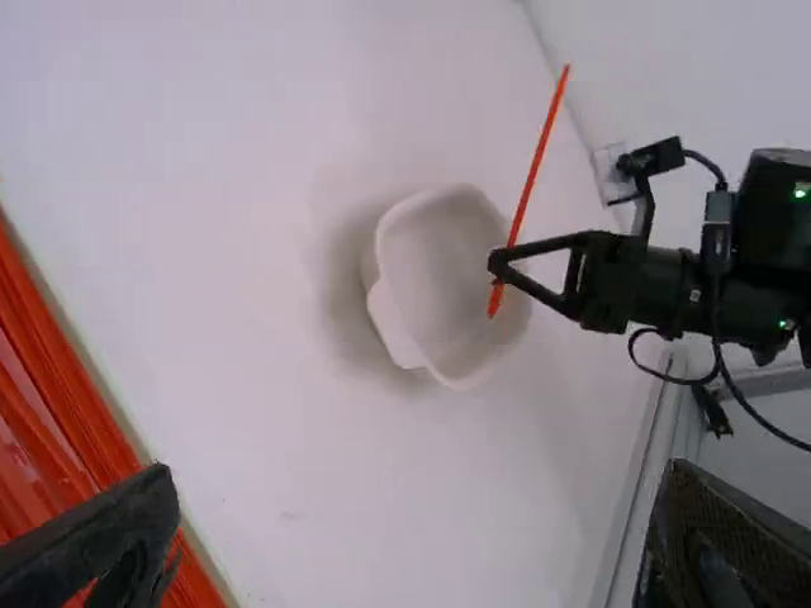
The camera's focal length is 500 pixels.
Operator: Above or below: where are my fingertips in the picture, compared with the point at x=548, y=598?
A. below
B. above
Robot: B.
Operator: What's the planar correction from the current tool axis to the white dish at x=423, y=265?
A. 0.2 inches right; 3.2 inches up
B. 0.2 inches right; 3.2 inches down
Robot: B.
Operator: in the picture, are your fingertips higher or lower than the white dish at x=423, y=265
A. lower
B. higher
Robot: A.
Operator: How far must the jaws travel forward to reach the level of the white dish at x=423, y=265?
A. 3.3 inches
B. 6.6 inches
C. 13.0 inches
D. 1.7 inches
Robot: C.
